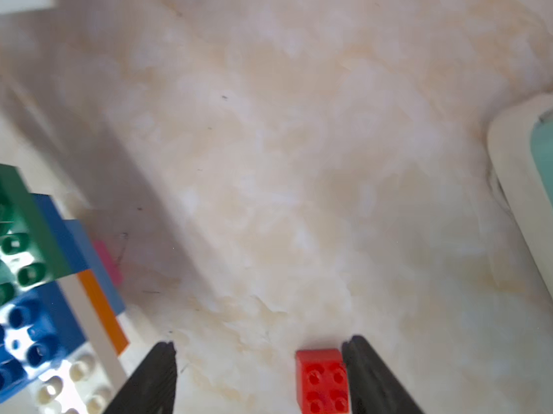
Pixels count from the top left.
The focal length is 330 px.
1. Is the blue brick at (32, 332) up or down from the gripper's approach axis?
Down.
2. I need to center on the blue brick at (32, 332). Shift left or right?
Left.
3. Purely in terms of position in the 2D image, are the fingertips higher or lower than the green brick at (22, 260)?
Lower.
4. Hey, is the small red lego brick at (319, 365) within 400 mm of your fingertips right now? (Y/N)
Y.
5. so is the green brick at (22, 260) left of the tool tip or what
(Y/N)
Y.
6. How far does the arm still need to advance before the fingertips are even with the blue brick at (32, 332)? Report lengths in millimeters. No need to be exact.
Approximately 35 mm.
